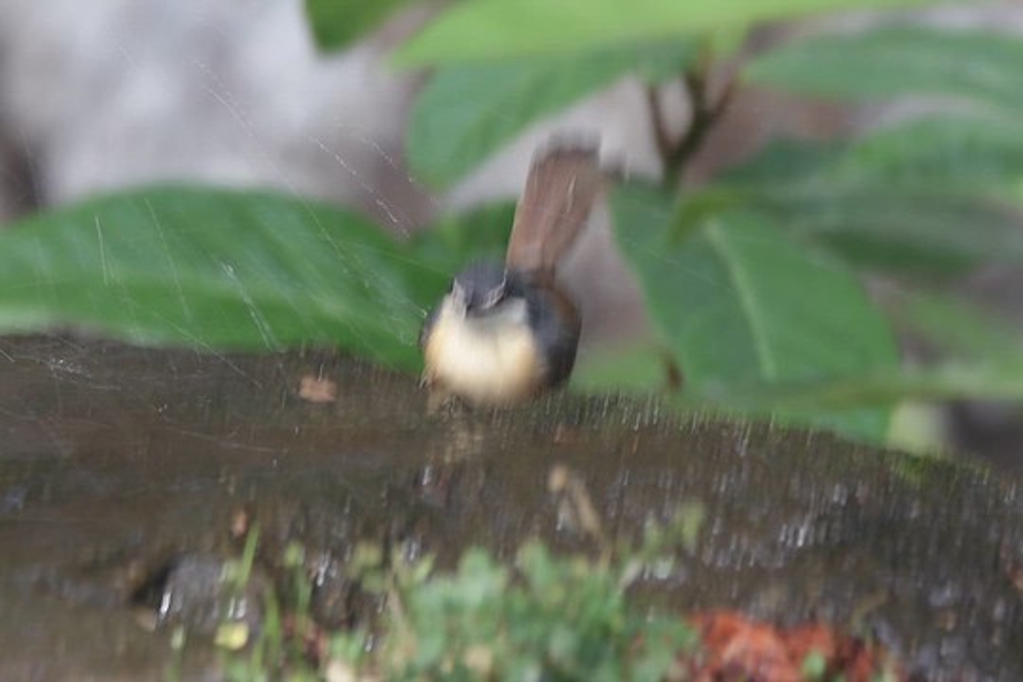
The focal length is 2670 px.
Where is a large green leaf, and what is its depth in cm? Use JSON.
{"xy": [980, 127], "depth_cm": 88.0}
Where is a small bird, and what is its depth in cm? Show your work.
Pixel: (518, 294)
Opposite edges: (468, 402), (584, 148)
Span in the image = √((584 - 468)² + (402 - 148)²) = 279 px
Actual span ≈ 8.0 cm
Depth = focal length × actual span / span in the image = 2670 × 8.0 / 279 = 76.6 cm
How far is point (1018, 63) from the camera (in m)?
0.890
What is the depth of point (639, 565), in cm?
66.5
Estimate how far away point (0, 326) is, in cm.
77.6
